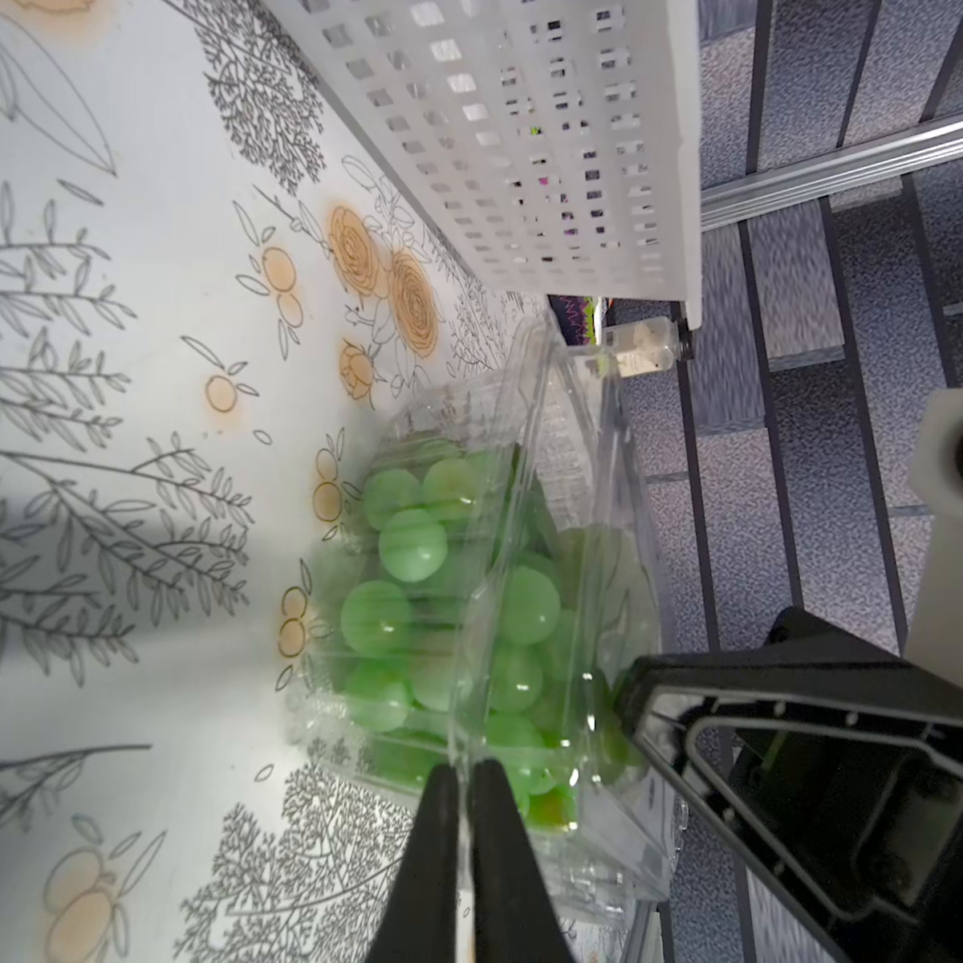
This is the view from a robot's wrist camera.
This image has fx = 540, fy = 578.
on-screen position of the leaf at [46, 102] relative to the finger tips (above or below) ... above
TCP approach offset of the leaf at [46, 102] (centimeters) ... 5
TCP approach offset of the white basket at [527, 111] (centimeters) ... 12
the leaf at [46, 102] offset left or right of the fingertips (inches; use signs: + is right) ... -3
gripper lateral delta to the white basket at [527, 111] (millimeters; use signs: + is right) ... 20
